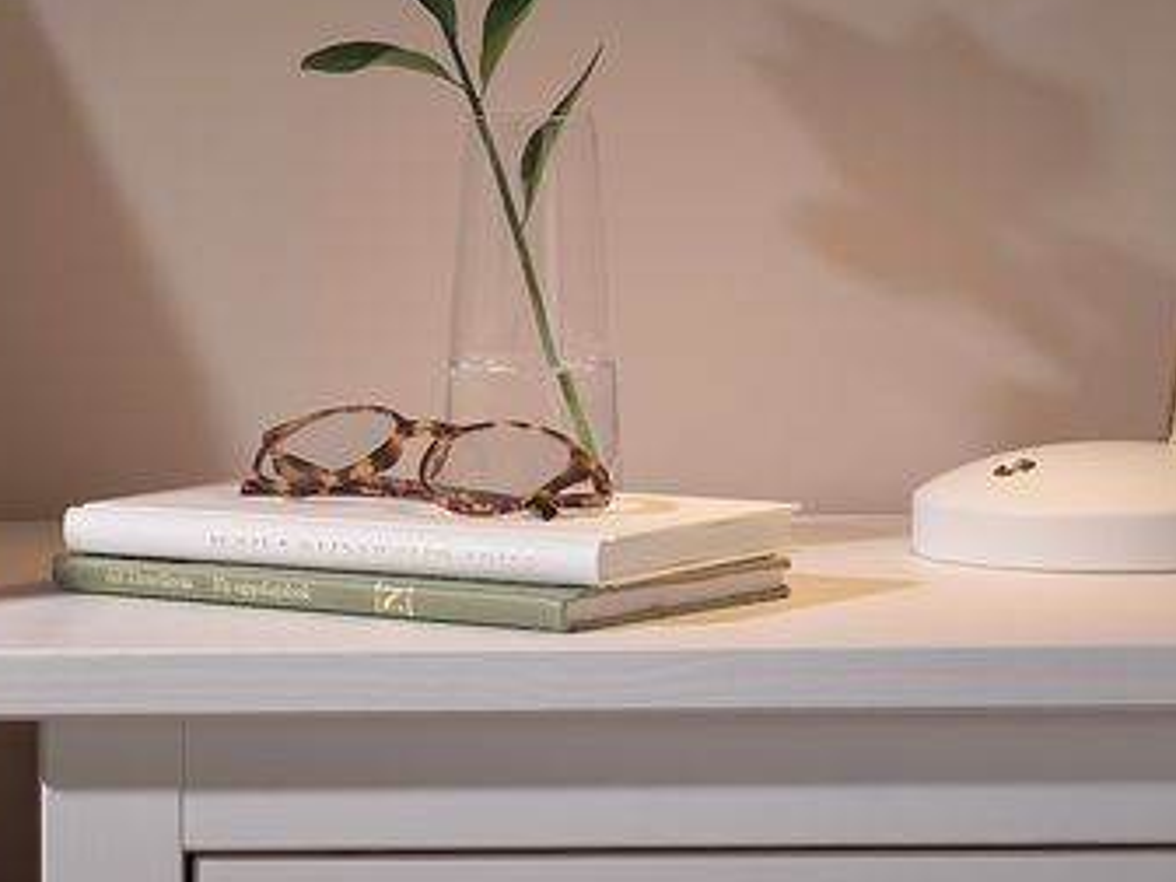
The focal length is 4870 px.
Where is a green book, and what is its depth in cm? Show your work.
Location: (425, 589)
Endpoints: (54, 575), (782, 596)
Size in the image = √((782 - 54)² + (596 - 575)²) = 728 px
True size ≈ 19.8 cm
Depth = focal length × true size / size in the image = 4870 × 19.8 / 728 = 132.5 cm
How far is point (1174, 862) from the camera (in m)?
1.313
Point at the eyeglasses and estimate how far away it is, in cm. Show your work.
Location: (439, 470)
Endpoints: (260, 449), (614, 484)
Size in the image = √((614 - 260)² + (484 - 449)²) = 356 px
True size ≈ 10.3 cm
Depth = focal length × true size / size in the image = 4870 × 10.3 / 356 = 140.9 cm
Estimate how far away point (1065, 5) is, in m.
1.570
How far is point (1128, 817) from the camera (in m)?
1.313
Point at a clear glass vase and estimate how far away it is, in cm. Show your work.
Location: (537, 292)
Endpoints: (523, 110), (540, 418)
Size in the image = √((540 - 523)² + (418 - 110)²) = 308 px
True size ≈ 9.1 cm
Depth = focal length × true size / size in the image = 4870 × 9.1 / 308 = 143.9 cm
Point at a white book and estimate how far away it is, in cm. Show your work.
Location: (428, 533)
Endpoints: (64, 526), (785, 540)
Size in the image = √((785 - 64)² + (540 - 526)²) = 721 px
True size ≈ 19.8 cm
Depth = focal length × true size / size in the image = 4870 × 19.8 / 721 = 133.7 cm
